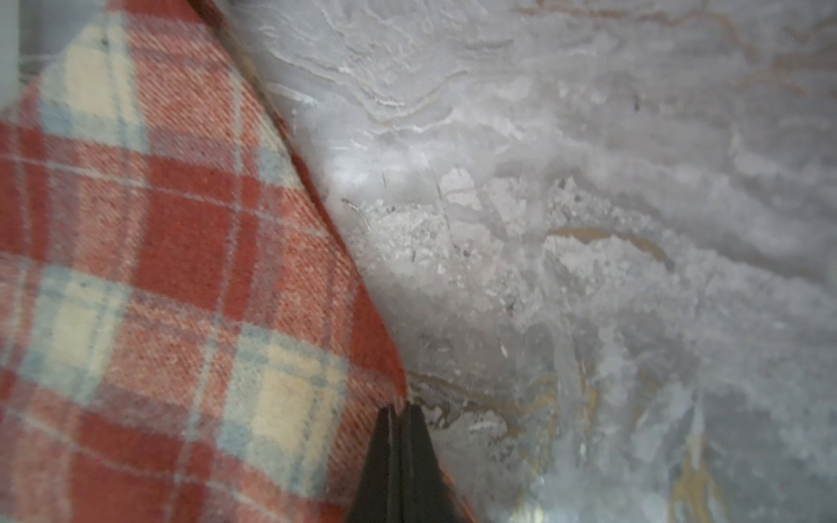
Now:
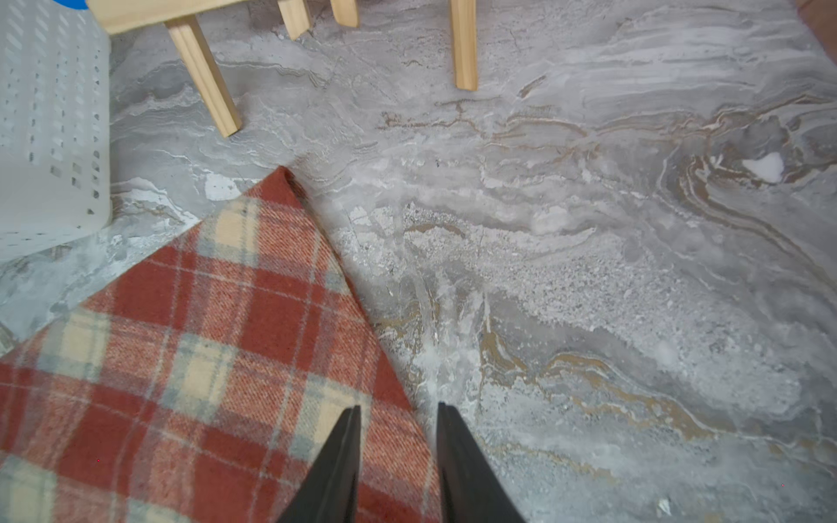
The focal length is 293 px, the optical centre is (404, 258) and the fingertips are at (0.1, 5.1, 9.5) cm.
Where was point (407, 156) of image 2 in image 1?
[572, 78]
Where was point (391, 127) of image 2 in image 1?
[546, 12]
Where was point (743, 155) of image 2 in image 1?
out of view
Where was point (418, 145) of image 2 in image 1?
[600, 58]
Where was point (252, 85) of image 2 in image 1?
out of view
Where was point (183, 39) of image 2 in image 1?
out of view
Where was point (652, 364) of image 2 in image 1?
out of view
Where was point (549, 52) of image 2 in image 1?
out of view
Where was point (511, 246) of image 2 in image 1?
[774, 306]
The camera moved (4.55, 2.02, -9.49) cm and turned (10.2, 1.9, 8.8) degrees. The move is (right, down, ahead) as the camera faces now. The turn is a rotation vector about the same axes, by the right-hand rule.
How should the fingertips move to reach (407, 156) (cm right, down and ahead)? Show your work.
Match in image 1: (572, 78)
Lens distortion: small
Corrected for the turn = (572, 78) rotated by (-10.2, -1.9, -8.8) degrees = (523, 126)
Disparity in x = 523 - 407 = 116 px
Pixels from centre = 523 - 404 = 119 px
Depth = (focal length * move right - pixels from centre * move ahead) / disparity = (293 * 4.55 - 119 * (-9.49)) / 116 = (1333.15 - (-1129.31)) / 116 = 2462.46 / 116 = 21.2 cm
Right of the camera: about 0.2 cm
Down from the camera: about -6.9 cm
Offset = (right, down, depth) - fingertips = (0.2, -6.9, 21.2) - (0.1, 5.1, 9.5) = (0.1, -12.0, 11.7) cm
Between the fingers? no
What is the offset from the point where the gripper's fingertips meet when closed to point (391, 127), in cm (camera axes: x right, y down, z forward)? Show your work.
Match in image 1: (546, 12)
Lens distortion: small
Corrected for the turn = (546, 12) rotated by (-10.2, -1.9, -8.8) degrees = (488, 77)
Disparity in x = 488 - 391 = 97 px
Pixels from centre = 488 - 404 = 84 px
Depth = (focal length * move right - pixels from centre * move ahead) / disparity = (293 * 4.55 - 84 * (-9.49)) / 97 = (1333.15 - (-797.16)) / 97 = 2130.31 / 97 = 22.0 cm
Right of the camera: about -1.0 cm
Down from the camera: about -9.2 cm
Offset = (right, down, depth) - fingertips = (-1.0, -9.2, 22.0) - (0.1, 5.1, 9.5) = (-1.1, -14.3, 12.5) cm
Between the fingers? no
